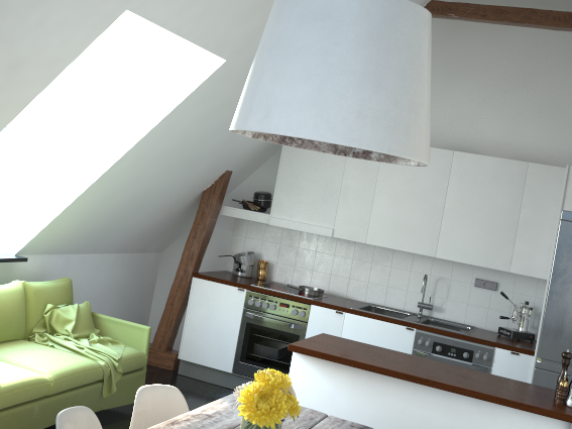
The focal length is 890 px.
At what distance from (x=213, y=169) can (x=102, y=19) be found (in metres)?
3.23

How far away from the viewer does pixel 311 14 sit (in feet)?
9.35

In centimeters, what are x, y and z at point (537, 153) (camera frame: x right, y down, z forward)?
(215, -53, 781)

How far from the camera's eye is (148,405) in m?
4.06

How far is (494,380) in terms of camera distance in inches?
212

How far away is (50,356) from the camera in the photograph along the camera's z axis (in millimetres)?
5776

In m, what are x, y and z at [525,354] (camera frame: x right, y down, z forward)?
(1.82, 1.06, 7.08)

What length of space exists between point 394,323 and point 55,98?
3235 millimetres

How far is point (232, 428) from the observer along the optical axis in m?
3.75

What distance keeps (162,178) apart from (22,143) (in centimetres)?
118

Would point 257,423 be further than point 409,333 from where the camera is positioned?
No

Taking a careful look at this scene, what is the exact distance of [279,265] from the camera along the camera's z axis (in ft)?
27.9

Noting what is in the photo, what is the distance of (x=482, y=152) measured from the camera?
7.95 metres

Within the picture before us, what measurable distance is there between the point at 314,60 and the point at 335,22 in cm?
14

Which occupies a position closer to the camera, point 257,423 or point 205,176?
point 257,423

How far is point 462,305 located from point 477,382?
281 centimetres

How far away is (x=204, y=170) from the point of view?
7.65 metres

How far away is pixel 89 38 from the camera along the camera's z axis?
471 cm

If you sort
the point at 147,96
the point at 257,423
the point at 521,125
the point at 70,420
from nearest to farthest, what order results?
the point at 257,423
the point at 70,420
the point at 147,96
the point at 521,125

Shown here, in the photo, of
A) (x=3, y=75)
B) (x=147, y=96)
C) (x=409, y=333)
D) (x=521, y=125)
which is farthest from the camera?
(x=521, y=125)

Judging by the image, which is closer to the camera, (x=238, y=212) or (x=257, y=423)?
(x=257, y=423)

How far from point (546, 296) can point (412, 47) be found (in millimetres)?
4570

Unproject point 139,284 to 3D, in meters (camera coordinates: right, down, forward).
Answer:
(-1.40, 0.67, 8.57)
